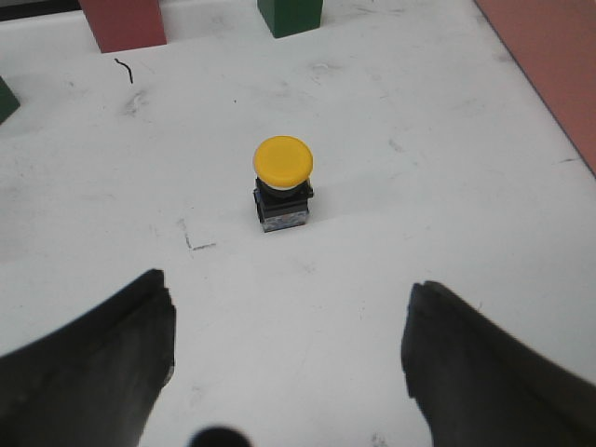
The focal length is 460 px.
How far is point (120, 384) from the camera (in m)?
0.09
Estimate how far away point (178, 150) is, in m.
0.38
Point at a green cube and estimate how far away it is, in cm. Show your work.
Pixel: (289, 18)
Edge pixels: (264, 19), (319, 19)
Span in pixels = 319 - 264 = 55 px
Physical span: about 5.3 cm
Depth = focal length * physical span / span in pixels = 460 * 5.3 / 55 = 44.3 cm
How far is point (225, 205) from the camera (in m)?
0.35
